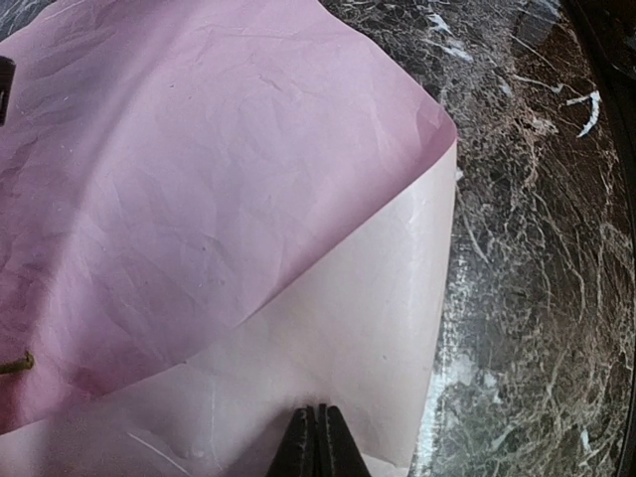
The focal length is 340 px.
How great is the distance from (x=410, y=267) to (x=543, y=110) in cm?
11.8

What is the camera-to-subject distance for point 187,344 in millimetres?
102

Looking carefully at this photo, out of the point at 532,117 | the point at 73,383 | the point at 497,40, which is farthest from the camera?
the point at 497,40

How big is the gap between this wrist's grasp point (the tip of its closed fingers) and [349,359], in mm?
21

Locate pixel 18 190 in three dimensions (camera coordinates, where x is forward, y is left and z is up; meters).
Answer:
(0.125, 0.144, 0.025)

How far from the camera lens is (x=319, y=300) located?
10.2cm

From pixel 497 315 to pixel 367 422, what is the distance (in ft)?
0.188

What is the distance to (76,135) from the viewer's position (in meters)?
0.133

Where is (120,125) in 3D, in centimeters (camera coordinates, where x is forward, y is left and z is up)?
(13.3, 8.6, 5.2)

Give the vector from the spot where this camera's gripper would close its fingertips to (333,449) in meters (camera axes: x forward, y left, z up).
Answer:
(-0.025, -0.003, 0.006)

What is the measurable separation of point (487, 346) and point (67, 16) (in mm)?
338

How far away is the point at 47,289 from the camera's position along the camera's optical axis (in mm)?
109

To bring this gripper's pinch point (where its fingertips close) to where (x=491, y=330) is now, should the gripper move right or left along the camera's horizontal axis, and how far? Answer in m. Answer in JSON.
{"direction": "right", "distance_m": 0.060}

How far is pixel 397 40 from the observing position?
0.150m

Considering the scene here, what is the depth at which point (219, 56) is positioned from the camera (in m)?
0.146

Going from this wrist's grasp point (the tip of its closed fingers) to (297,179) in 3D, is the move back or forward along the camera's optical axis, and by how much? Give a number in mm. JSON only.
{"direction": "forward", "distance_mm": 29}

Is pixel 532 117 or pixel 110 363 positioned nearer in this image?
pixel 110 363

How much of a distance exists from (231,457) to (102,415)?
0.157ft

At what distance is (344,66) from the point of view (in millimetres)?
140

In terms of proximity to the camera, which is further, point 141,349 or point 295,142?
point 295,142

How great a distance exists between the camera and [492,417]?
0.093m

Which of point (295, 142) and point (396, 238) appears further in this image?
point (295, 142)

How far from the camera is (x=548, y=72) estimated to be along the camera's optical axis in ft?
0.477

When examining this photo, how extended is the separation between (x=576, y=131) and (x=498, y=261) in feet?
0.313

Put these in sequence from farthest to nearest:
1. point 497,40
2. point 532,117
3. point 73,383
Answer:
1. point 497,40
2. point 532,117
3. point 73,383

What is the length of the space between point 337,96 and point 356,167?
3.5 centimetres

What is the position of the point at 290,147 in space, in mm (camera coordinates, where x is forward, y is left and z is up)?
(126, 7, 35)
